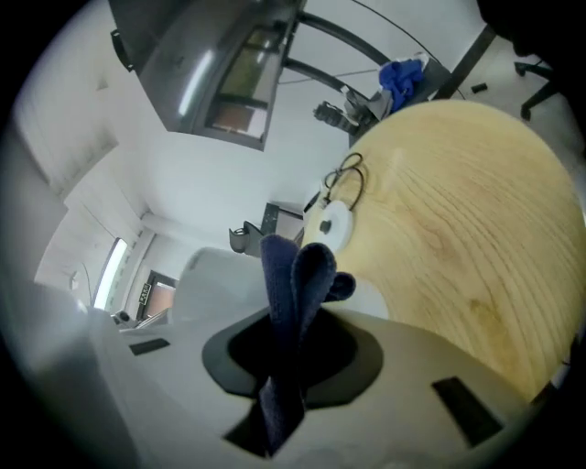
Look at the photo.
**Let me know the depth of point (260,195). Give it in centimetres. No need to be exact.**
133

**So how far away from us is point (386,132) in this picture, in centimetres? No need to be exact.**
22

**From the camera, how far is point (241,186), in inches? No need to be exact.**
49

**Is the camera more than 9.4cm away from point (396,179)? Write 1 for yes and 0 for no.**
1

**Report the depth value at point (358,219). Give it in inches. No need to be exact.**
10

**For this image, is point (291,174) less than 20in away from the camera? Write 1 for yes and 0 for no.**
0

